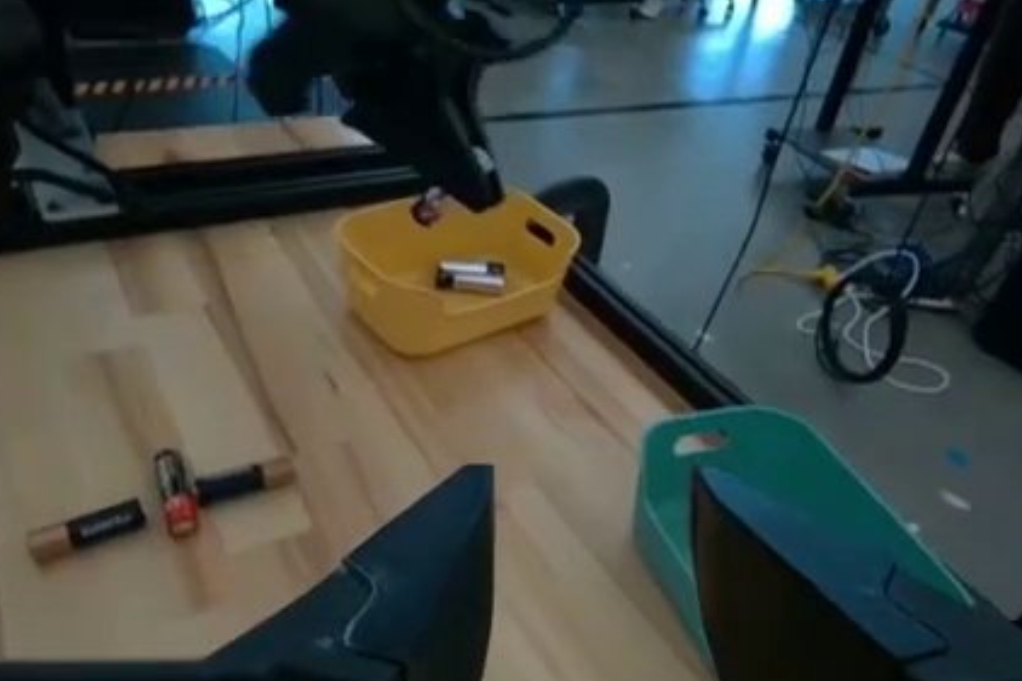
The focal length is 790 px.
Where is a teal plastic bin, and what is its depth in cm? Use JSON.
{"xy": [761, 444], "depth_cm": 42.4}
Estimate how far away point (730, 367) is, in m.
2.030
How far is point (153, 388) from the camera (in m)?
0.450
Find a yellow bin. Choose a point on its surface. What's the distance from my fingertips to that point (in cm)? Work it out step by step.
Where the fingertips would meet: pixel (589, 498), depth ≈ 10.9 cm
Yellow bin: pixel (427, 321), depth ≈ 48.7 cm
Forward = object depth - fingertip depth = 48.7 - 10.9 = 37.8 cm
Right of the fingertips ≈ -6.3 cm
Down from the fingertips ≈ -4.5 cm
Total distance = √(forward² + right² + down²) = √(37.8² + (-6.3)² + (-4.5)²) = 38.6 cm
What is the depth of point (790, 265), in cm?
254.0
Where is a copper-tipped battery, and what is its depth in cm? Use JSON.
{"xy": [115, 519], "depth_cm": 36.0}
